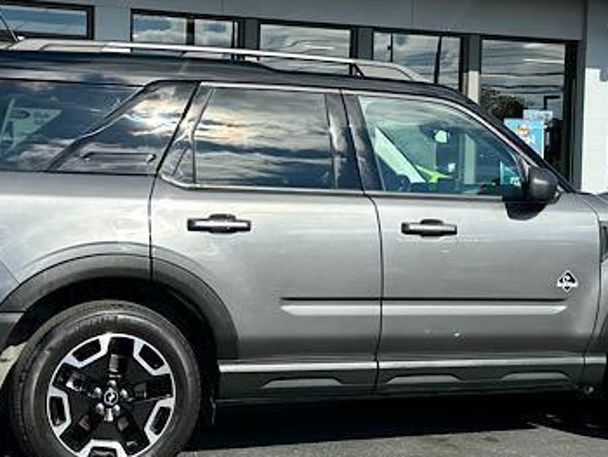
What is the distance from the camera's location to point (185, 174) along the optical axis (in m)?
4.71

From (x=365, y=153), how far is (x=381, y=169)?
11 centimetres

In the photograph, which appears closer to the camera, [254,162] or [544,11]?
[254,162]

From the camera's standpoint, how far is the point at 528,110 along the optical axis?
1432cm

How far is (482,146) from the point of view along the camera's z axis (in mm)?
5209

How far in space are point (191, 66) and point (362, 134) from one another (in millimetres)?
880

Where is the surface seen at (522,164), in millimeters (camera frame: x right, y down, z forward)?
(1088, -321, 5133)

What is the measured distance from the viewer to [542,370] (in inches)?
203

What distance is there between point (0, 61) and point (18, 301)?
1.09m

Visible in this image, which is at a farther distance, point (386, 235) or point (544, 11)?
point (544, 11)

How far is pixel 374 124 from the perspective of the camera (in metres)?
5.06

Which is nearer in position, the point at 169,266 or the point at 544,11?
the point at 169,266

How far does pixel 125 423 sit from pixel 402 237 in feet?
5.02

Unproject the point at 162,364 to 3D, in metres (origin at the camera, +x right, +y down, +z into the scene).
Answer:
(-0.63, 0.60, 4.59)

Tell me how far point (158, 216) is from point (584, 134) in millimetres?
10802

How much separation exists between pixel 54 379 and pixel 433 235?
186 cm

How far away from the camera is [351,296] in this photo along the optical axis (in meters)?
4.81

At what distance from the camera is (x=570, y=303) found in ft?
16.8

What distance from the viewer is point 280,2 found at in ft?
42.8

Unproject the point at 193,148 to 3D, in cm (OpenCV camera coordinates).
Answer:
(-51, -37, 476)

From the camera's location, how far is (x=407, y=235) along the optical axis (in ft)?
16.0
